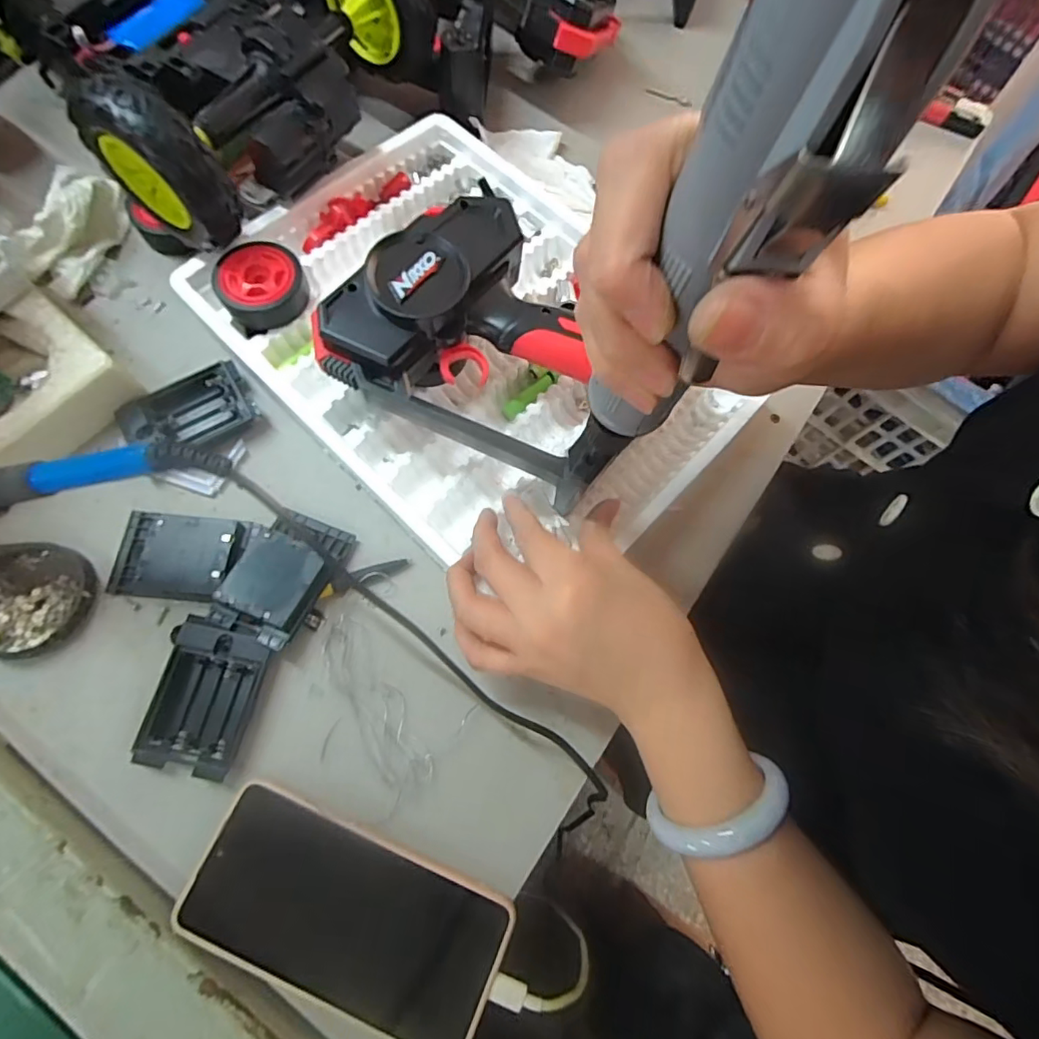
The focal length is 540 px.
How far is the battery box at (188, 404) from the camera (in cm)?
36.9
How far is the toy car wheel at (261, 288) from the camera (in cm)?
36.7
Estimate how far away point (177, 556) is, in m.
0.328
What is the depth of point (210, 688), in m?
0.305
